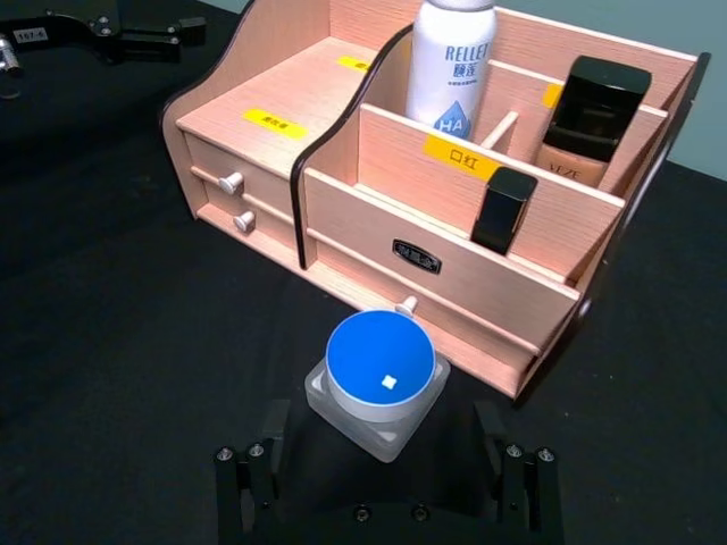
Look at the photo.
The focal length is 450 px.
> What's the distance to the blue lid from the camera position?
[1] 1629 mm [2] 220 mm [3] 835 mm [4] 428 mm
[2]
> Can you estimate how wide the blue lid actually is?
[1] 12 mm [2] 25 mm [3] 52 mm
[3]
